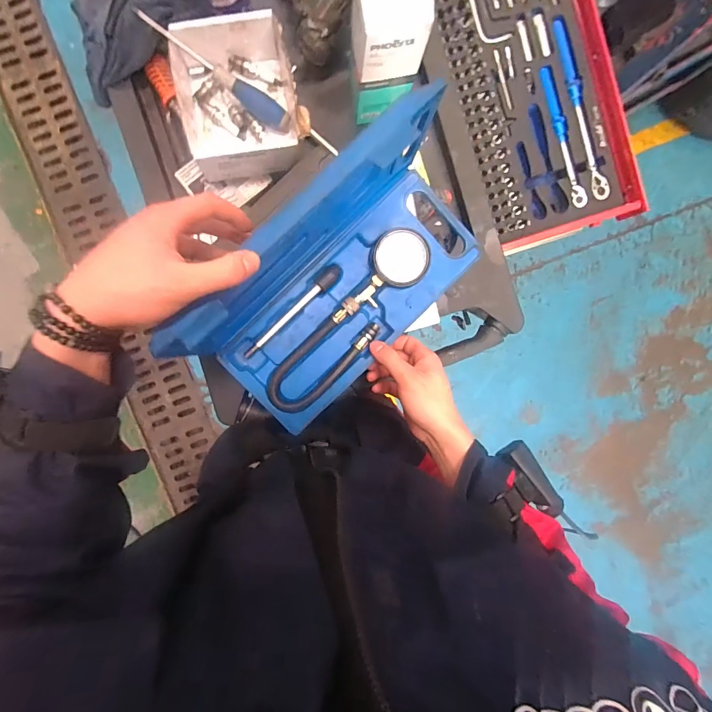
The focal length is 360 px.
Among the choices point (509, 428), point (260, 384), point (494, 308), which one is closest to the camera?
point (260, 384)

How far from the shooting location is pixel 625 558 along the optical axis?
5.491 feet

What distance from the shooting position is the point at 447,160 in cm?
52.5

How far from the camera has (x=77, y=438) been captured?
0.846ft

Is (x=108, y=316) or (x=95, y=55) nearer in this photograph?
(x=108, y=316)

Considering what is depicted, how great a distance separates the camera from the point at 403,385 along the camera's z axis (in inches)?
16.02

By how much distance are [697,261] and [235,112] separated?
1.978 metres

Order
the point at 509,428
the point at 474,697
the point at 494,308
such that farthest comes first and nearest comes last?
1. the point at 509,428
2. the point at 494,308
3. the point at 474,697

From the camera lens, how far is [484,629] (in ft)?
0.705

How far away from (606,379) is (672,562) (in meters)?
0.833

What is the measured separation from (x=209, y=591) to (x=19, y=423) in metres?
0.171

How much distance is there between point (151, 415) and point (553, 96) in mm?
1570

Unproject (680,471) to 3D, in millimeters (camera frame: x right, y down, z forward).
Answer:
(1402, 501, 1661)

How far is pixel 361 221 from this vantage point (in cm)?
42.0

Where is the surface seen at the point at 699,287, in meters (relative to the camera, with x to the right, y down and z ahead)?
(1.454, -0.297, 1.610)

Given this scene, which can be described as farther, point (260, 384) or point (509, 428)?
point (509, 428)

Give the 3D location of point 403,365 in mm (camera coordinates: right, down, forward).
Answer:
(52, 10, 415)

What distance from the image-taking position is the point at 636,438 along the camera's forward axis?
5.370ft

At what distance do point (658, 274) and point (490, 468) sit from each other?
67.70 inches

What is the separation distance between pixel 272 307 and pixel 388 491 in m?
0.237

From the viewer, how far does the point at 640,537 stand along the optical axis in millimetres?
1651

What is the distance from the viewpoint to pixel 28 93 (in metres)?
1.280

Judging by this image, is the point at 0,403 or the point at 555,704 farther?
the point at 0,403
